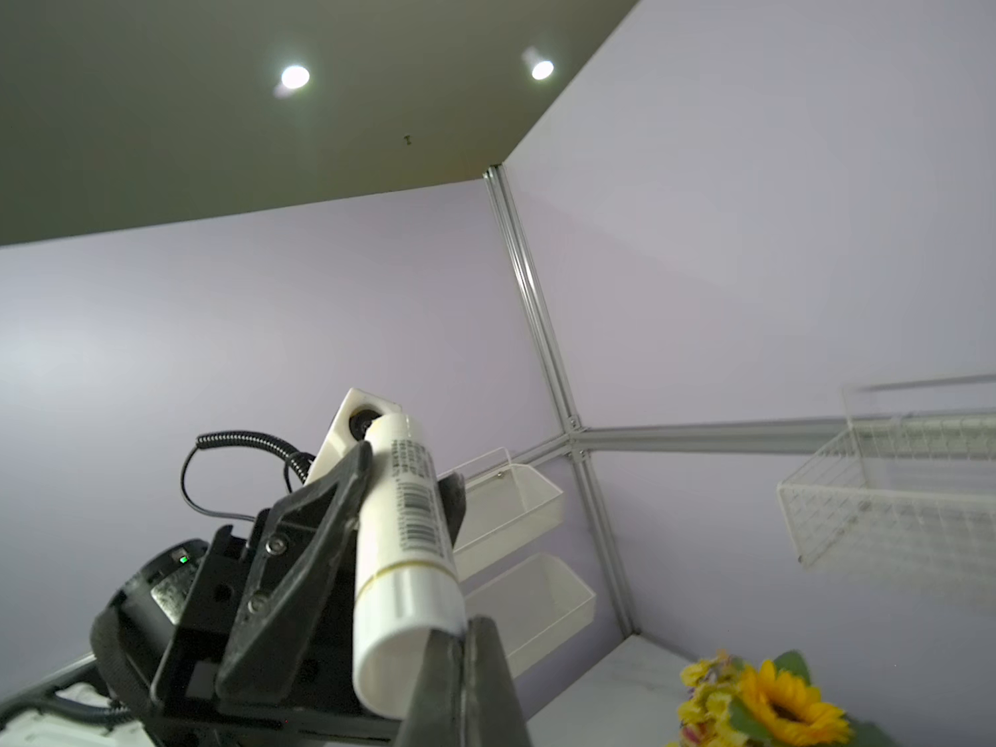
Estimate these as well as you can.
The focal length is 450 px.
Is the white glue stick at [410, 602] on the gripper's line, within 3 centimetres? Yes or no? Yes
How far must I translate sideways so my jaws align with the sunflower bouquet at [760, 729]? Right by 22.9 centimetres
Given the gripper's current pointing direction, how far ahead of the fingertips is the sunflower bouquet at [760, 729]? 13.7 centimetres
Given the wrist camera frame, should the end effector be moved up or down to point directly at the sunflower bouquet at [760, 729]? Down
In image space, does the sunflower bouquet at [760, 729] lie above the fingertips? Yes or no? No
